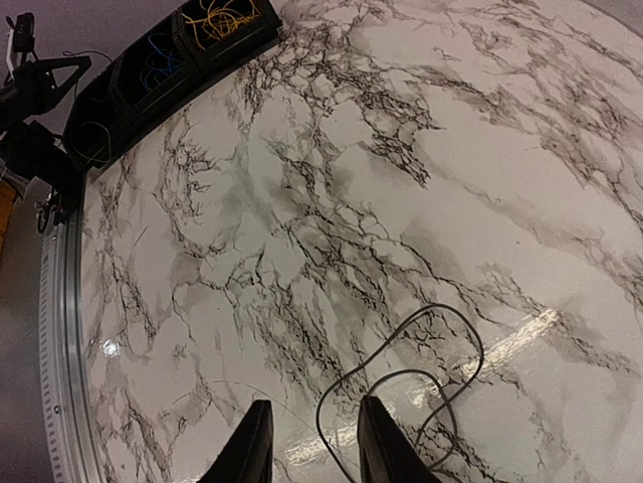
How much further from the lens than the spot at pixel x=187, y=294 is the spot at pixel x=98, y=36, in meters? Roughly is fine.
About 0.24 m further away.

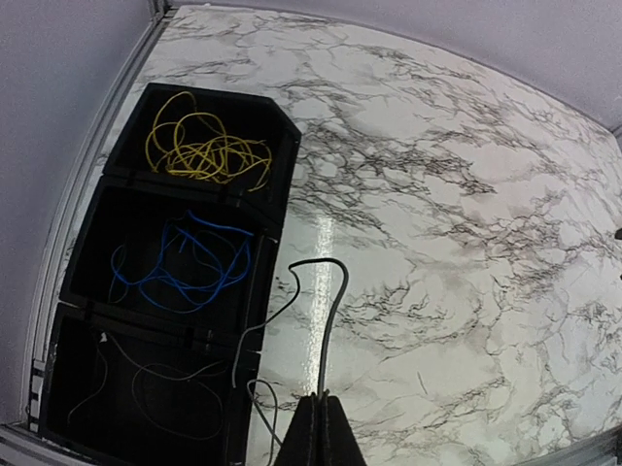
How much further from the lens than the spot at pixel x=357, y=328 is the spot at pixel x=426, y=204, in meters? Roughly is fine.
About 0.07 m further away.

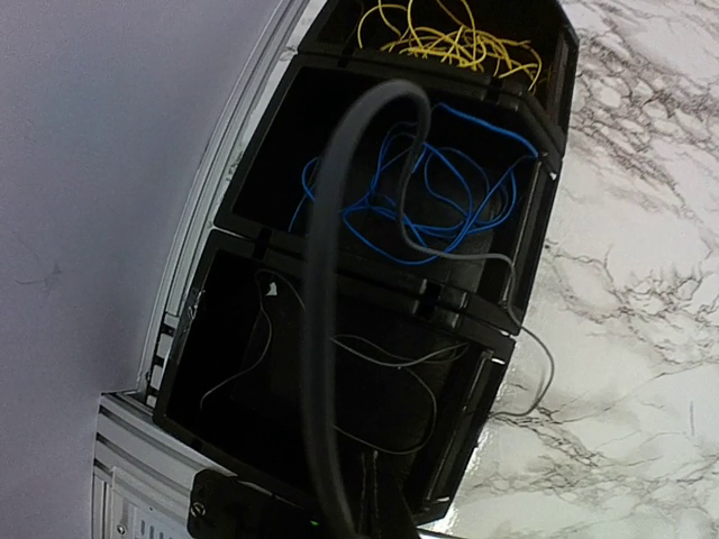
How much further from the lens than the spot at pixel x=69, y=88 is the spot at pixel x=61, y=227, in meters? Roughly is fine.
About 0.03 m further away.

